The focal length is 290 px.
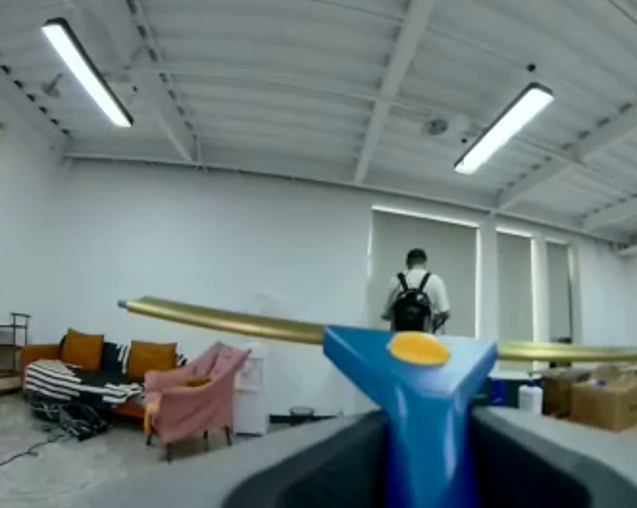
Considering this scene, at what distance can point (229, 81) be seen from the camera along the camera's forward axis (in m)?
2.28

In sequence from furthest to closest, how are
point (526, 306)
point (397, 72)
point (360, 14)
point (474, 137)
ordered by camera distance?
1. point (526, 306)
2. point (474, 137)
3. point (397, 72)
4. point (360, 14)

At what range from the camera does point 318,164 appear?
131.60 inches

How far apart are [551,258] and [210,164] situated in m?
4.91

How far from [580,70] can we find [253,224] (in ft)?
10.96

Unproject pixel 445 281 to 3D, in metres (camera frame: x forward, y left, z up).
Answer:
(3.394, -1.575, -0.352)

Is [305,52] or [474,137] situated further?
[474,137]

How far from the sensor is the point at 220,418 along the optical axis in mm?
2022

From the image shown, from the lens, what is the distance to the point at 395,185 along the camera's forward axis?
3292 mm

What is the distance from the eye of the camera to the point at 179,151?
10.013 ft

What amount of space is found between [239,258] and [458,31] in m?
2.86

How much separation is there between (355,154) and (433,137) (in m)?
0.89

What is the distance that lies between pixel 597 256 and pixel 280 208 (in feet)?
16.64

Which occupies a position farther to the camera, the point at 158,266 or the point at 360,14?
the point at 158,266

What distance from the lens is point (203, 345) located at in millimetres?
3043

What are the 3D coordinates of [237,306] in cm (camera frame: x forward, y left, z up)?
(315.4, 86.0, -54.4)

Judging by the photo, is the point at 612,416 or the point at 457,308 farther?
the point at 457,308

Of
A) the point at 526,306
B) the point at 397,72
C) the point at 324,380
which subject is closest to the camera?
the point at 397,72

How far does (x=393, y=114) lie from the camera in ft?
7.64

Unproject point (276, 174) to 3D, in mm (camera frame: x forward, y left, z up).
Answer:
(3317, 488, 881)

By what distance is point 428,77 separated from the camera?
1.84m

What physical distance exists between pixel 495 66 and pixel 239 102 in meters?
2.10

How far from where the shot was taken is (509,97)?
68.83 inches
